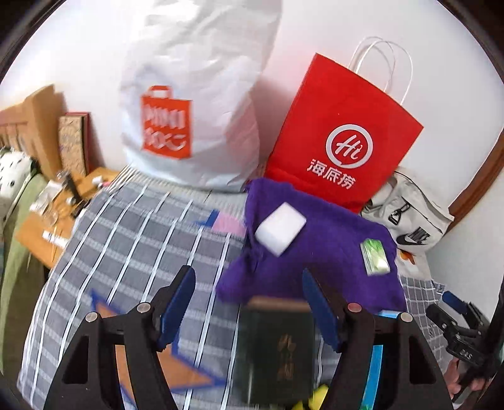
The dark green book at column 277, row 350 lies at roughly 159 millimetres from the camera.
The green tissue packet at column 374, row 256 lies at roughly 325 millimetres from the camera.
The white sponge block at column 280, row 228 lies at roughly 283 millimetres from the camera.
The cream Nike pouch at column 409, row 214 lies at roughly 339 millimetres from the camera.
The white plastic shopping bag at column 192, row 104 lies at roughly 184 millimetres from the camera.
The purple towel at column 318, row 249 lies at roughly 326 millimetres from the camera.
